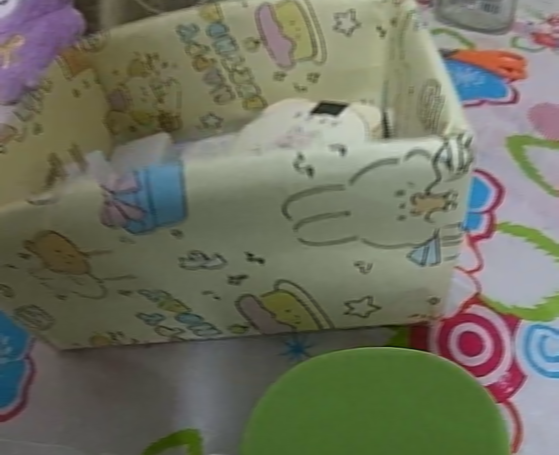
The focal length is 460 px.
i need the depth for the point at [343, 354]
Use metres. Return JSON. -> {"estimate_m": 0.122}
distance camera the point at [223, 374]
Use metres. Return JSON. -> {"estimate_m": 0.191}
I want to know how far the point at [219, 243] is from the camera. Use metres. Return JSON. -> {"estimate_m": 0.147}
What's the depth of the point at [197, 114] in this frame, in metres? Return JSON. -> {"estimate_m": 0.278}
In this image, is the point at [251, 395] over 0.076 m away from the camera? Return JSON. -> {"estimate": true}
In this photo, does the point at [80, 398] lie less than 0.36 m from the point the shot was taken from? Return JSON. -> {"estimate": true}
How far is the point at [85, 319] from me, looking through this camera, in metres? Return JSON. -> {"estimate_m": 0.184}
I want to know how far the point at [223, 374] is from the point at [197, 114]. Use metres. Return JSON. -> {"estimate_m": 0.161}
